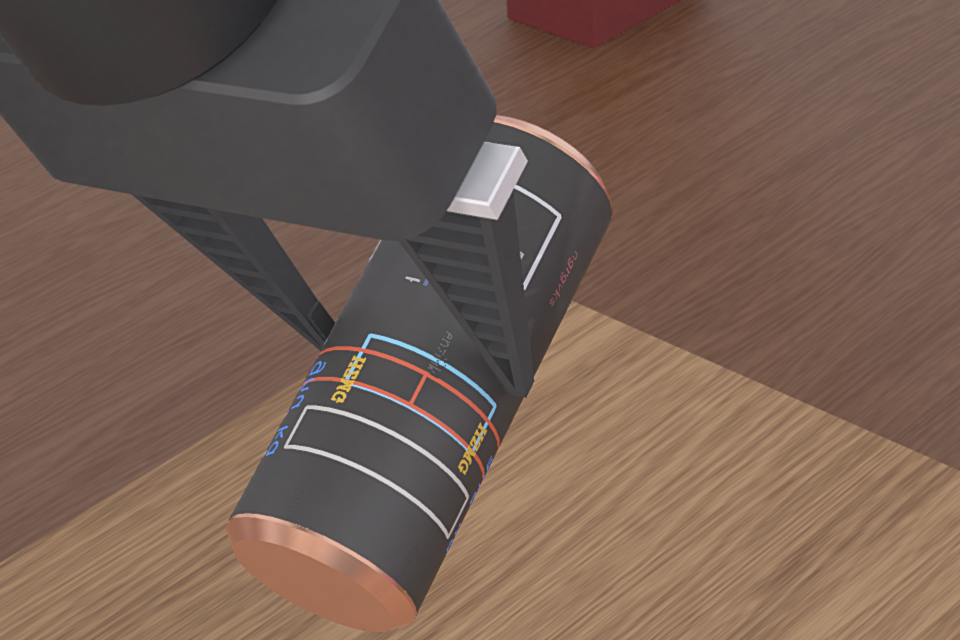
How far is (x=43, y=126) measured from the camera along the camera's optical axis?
0.52 m

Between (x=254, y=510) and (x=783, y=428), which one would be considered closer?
(x=254, y=510)

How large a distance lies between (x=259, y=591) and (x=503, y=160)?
526mm

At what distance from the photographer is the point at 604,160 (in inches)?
119.64

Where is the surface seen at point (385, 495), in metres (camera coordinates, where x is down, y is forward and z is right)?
(0.043, 0.560, -0.023)

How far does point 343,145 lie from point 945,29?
9.723 ft

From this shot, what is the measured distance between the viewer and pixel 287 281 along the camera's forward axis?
0.59 meters

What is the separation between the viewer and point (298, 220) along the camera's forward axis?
1.654 ft

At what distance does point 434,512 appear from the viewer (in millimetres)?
568

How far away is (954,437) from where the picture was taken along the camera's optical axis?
248.0 cm

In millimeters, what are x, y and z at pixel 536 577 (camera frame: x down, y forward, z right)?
(111, 988, 24)

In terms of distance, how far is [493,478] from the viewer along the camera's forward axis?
1.05 metres

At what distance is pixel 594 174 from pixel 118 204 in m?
2.45

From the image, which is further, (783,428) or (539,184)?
(783,428)

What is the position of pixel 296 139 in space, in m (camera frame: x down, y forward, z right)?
(-0.037, 0.471, -0.038)

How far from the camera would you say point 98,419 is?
2.59 meters

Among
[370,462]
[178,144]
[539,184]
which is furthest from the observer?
[539,184]

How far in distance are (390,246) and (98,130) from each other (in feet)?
0.36

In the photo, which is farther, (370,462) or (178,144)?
(370,462)

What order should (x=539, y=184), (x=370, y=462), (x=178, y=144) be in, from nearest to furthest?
(x=178, y=144) → (x=370, y=462) → (x=539, y=184)

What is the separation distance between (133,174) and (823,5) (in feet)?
9.77

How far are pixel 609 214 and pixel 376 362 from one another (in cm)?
8.5

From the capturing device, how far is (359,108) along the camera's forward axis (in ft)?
1.51
